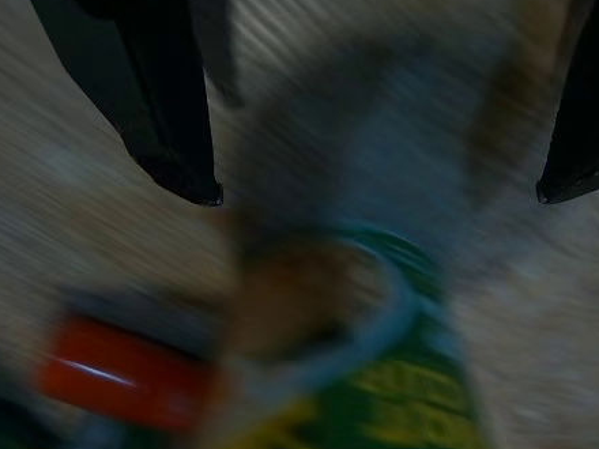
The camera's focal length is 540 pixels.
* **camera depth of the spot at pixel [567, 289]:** 0.175 m.
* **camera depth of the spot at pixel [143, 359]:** 0.186 m.
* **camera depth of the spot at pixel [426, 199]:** 0.152 m.
